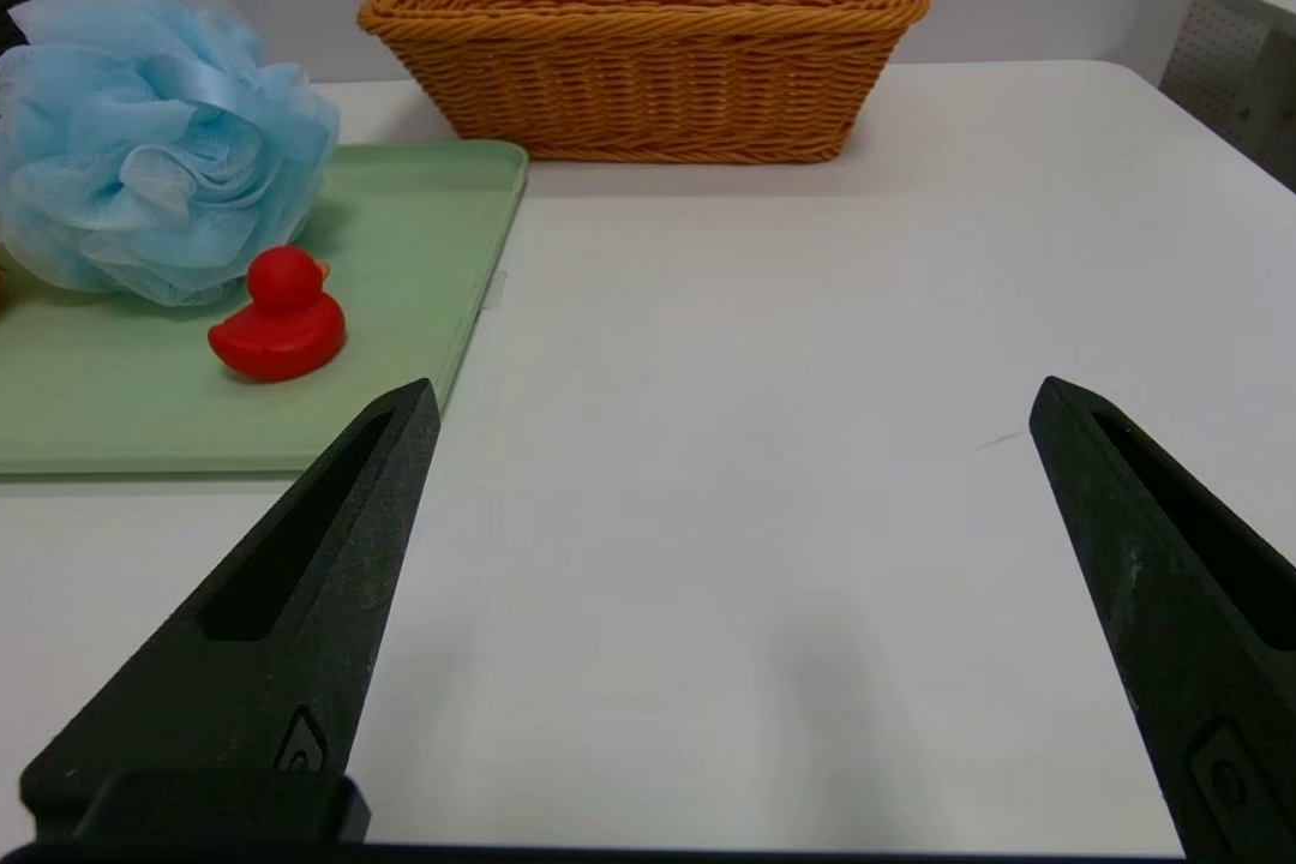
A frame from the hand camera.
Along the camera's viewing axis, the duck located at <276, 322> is 11.7 in out.
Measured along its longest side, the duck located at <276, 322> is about 2.1 in.
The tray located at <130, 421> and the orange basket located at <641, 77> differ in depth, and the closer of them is the tray.
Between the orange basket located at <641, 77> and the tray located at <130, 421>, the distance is 11.2 in.
